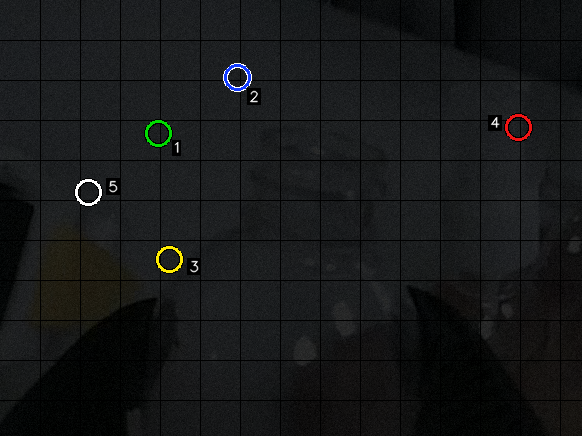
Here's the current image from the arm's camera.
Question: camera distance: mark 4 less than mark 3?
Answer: yep

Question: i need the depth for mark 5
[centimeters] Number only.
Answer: 37.1

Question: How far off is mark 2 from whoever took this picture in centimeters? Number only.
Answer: 47.1

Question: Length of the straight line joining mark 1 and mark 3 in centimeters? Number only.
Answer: 11.0

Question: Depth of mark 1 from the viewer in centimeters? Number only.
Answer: 41.7

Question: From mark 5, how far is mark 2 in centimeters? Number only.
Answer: 14.6

